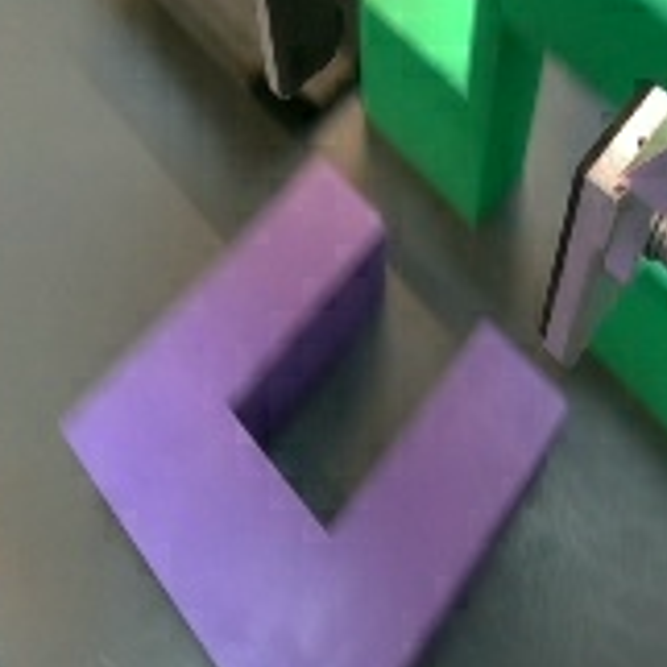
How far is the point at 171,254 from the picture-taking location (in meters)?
0.24

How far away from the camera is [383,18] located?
0.22 meters

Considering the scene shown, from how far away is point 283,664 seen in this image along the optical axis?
0.16 meters

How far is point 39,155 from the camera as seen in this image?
26.4cm

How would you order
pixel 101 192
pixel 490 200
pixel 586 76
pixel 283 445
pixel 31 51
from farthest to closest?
1. pixel 31 51
2. pixel 101 192
3. pixel 490 200
4. pixel 283 445
5. pixel 586 76

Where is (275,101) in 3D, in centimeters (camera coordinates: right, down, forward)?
(-2.3, -7.2, 26.7)

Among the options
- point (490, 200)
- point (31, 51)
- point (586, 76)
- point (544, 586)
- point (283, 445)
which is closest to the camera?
point (586, 76)

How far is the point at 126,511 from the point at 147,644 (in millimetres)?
36

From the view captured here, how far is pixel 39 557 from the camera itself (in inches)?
7.98

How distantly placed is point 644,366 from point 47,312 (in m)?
0.20

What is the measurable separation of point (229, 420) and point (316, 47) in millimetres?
81

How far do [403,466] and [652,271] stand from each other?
0.08 meters

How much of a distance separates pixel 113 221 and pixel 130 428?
0.09 meters

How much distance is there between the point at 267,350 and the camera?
189 millimetres

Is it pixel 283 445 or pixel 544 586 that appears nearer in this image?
pixel 544 586

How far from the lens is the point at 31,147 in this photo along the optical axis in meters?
0.27

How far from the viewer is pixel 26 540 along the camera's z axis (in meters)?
0.20

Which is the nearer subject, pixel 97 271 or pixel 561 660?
pixel 561 660

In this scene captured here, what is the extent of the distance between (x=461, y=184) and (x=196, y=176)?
10.2cm

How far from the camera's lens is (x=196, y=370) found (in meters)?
0.19

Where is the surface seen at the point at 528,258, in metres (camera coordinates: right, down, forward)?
(0.071, -0.020, 0.229)

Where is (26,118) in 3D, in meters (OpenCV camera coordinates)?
(-0.125, -0.066, 0.273)

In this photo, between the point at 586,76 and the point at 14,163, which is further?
the point at 14,163
